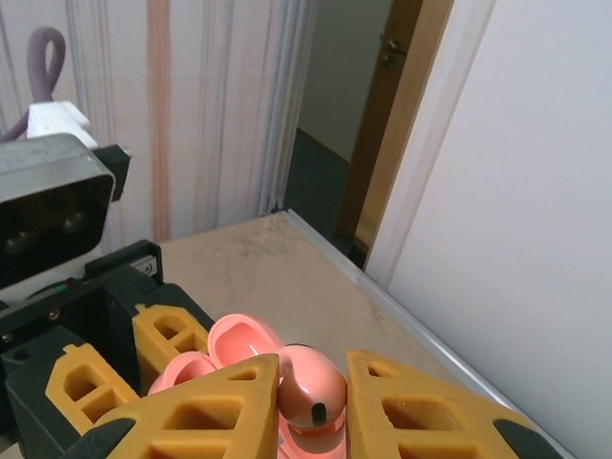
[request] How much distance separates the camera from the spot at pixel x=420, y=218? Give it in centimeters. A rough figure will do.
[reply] 74 centimeters
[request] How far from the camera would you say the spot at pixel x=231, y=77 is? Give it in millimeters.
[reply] 732 millimeters
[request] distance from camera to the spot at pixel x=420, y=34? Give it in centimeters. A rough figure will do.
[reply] 64 centimeters
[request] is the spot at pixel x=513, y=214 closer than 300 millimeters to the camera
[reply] no
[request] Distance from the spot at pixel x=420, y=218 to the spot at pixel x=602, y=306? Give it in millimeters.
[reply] 302 millimeters
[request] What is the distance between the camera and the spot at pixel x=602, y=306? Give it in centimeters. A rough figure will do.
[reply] 53 centimeters
